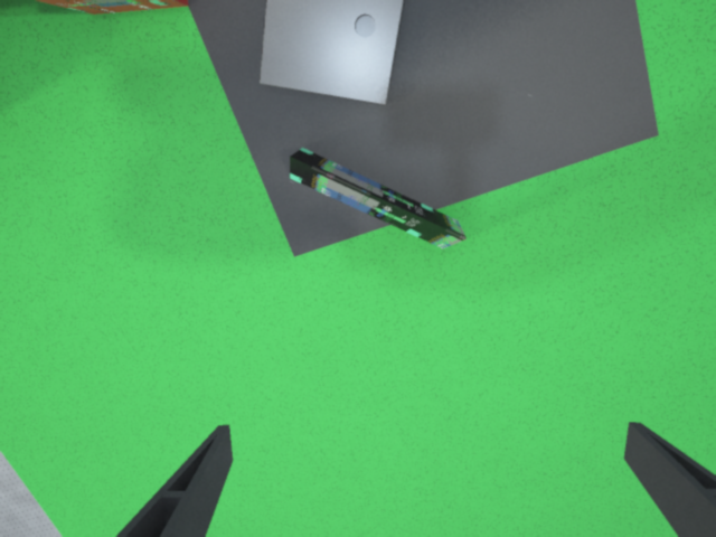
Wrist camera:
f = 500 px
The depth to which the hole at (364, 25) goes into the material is 0.5 cm.
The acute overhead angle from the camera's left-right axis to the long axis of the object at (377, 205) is 24°.
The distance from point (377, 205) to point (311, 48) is 10.7 cm.
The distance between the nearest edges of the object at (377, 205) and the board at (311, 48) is 3.7 cm.
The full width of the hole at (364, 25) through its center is 1.3 cm.
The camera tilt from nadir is 20°.
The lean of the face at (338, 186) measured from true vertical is 27°.
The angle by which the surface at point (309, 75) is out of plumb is 90°.
